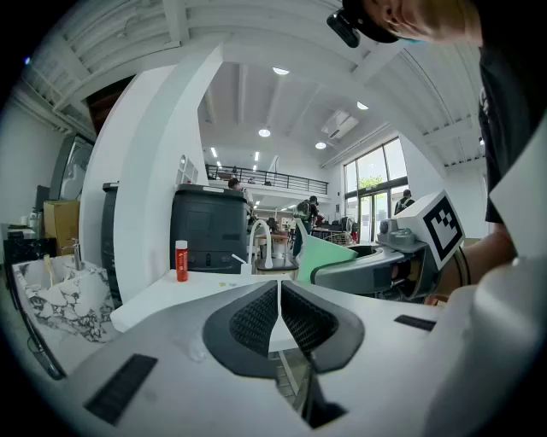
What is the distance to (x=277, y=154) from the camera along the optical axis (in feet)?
20.29

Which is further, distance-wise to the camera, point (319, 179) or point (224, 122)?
point (319, 179)

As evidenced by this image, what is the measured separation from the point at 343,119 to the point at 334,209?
14.173ft

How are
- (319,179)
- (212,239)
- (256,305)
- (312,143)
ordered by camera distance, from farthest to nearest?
(319,179) > (312,143) > (212,239) > (256,305)

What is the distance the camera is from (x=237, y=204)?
88.1 cm

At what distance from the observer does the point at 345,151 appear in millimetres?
5223

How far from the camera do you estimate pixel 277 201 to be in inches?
273.95

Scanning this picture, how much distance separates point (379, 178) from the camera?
14.113ft

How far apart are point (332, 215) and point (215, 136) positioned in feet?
23.62

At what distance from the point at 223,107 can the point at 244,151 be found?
225.1 centimetres

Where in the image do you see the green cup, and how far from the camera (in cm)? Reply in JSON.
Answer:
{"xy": [326, 255], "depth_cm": 13.1}

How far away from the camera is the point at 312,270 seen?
137mm

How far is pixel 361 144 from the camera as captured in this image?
4.50 metres

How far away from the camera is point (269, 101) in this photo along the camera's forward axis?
400.9 cm

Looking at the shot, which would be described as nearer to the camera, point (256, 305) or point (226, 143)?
point (256, 305)

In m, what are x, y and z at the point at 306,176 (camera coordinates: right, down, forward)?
(1.680, -2.270, 6.742)

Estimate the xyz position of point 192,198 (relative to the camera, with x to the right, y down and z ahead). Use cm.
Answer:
(-53.1, -12.5, 74.3)

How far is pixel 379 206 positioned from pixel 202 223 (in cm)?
603.1
